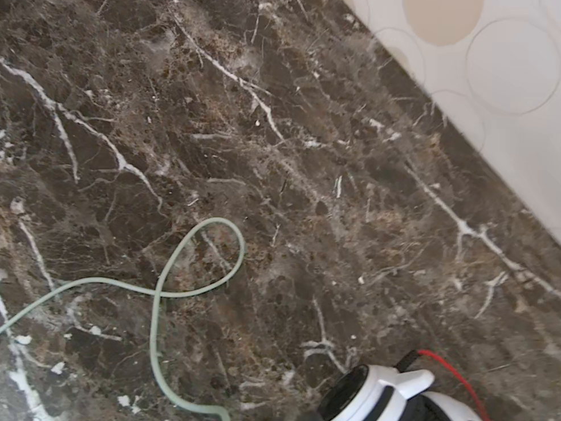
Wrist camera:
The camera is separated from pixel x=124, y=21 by 47.0 cm.
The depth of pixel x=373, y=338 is 39.6 cm.
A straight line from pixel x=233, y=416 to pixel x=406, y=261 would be 23.6 cm long.
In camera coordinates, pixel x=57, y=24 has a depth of 45.3 cm.
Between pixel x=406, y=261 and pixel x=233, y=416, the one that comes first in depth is pixel x=233, y=416.
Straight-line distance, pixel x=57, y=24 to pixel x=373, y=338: 48.4 cm.
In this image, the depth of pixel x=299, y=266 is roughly 40.8 cm.
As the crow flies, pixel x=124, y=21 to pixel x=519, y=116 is 48.2 cm.
